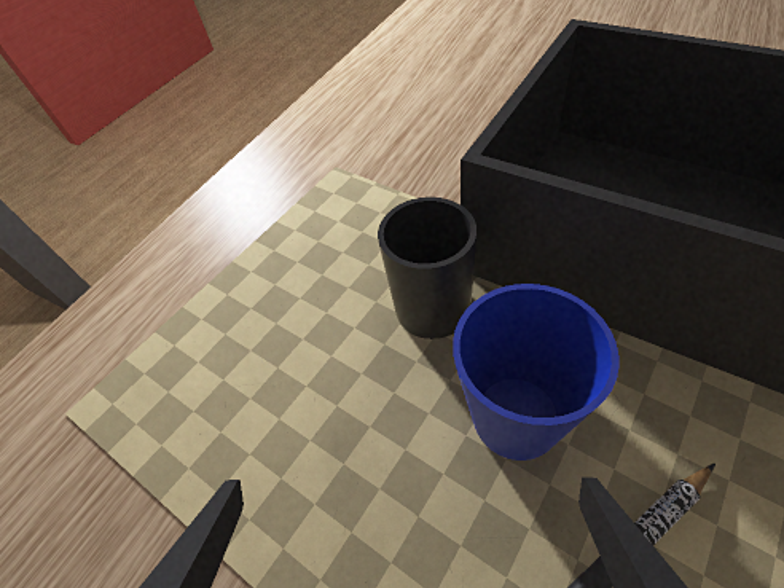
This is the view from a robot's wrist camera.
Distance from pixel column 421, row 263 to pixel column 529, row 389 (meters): 0.100
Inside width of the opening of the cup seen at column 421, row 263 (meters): 0.048
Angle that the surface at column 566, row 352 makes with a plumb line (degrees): 8
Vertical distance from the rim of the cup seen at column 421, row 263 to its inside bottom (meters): 0.069
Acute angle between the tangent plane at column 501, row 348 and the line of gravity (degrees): 8
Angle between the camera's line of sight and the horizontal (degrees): 53
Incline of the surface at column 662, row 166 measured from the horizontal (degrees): 1
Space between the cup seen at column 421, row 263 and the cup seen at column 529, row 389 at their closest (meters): 0.029
